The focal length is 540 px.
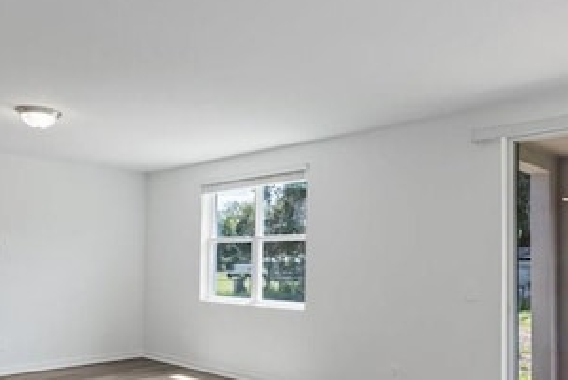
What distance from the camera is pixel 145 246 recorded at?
7528 millimetres

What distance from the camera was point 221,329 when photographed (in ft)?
20.3

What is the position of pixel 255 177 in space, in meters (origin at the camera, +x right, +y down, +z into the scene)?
(-0.30, -0.11, 6.04)

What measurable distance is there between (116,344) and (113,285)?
78 centimetres

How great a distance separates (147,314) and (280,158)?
3164 millimetres

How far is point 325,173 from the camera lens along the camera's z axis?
17.5ft

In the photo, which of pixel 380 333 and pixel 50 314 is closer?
pixel 380 333

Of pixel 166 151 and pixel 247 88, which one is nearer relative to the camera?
pixel 247 88

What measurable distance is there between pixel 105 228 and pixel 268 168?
2.60 meters

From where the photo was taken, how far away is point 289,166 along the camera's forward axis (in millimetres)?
5675

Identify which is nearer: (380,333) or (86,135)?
(380,333)

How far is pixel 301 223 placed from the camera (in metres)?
5.63

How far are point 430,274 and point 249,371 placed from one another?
8.18 ft

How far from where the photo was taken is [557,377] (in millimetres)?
3817

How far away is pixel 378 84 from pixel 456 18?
1.02 metres

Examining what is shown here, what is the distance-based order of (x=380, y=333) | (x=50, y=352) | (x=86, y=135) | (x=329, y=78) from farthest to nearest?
(x=50, y=352), (x=86, y=135), (x=380, y=333), (x=329, y=78)

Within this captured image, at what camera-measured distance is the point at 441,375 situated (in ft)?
13.5

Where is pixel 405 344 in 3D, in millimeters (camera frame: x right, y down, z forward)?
(1031, 1312, 4389)

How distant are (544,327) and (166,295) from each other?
475 centimetres

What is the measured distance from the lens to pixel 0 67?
3663 millimetres

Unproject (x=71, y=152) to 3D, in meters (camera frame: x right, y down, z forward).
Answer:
(-2.37, -0.37, 6.35)

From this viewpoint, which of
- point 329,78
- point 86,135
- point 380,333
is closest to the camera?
point 329,78

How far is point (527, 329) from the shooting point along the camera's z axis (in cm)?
393
